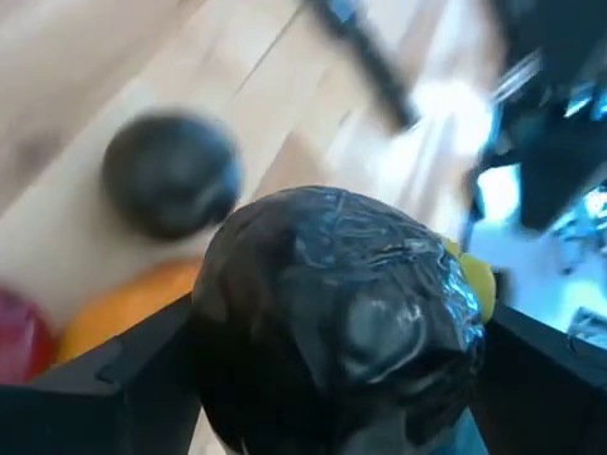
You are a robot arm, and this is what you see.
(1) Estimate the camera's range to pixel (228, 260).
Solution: About 7.6 cm.
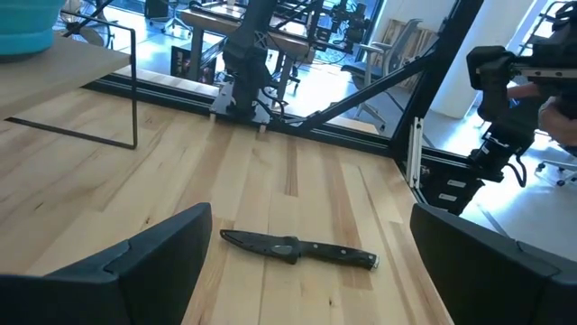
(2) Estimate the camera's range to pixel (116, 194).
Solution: About 37.3 cm.
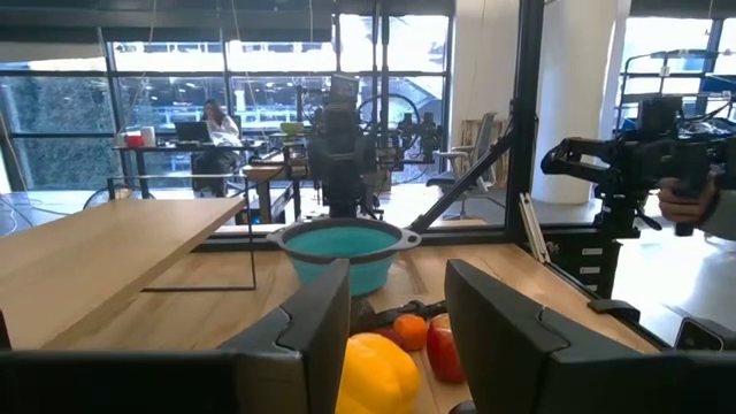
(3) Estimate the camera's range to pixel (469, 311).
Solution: About 8.7 cm.
